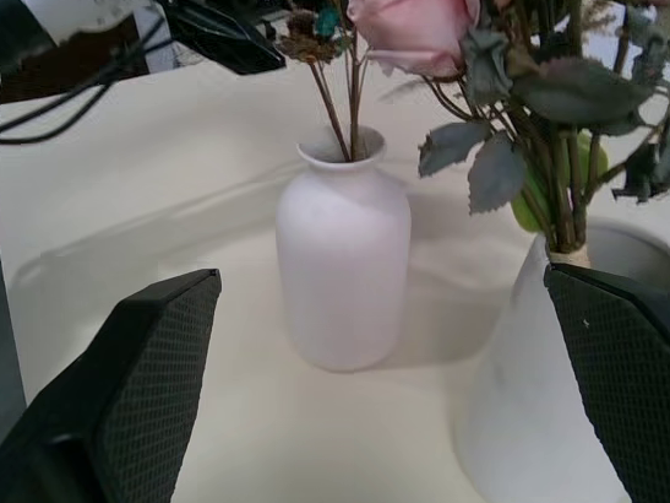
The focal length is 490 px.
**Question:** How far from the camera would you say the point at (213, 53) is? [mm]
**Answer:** 265 millimetres

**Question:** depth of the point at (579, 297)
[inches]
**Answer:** 3.4 inches

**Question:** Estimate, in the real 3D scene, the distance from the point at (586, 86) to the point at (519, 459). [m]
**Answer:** 0.153 metres

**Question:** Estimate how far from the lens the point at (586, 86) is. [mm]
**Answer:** 136 millimetres

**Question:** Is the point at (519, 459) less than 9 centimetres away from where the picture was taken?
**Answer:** no

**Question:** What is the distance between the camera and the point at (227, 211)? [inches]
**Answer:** 16.8 inches

